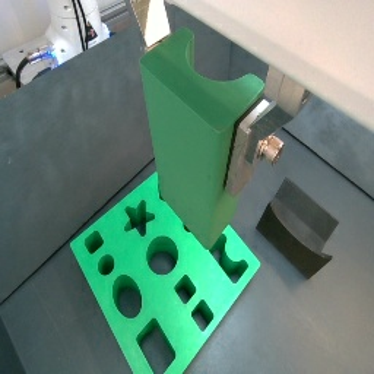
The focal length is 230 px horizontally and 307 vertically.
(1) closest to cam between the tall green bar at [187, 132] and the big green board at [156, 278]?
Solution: the tall green bar
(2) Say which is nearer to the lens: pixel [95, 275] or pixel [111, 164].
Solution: pixel [95, 275]
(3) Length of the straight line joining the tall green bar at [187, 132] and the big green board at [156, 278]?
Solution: 27.3 cm
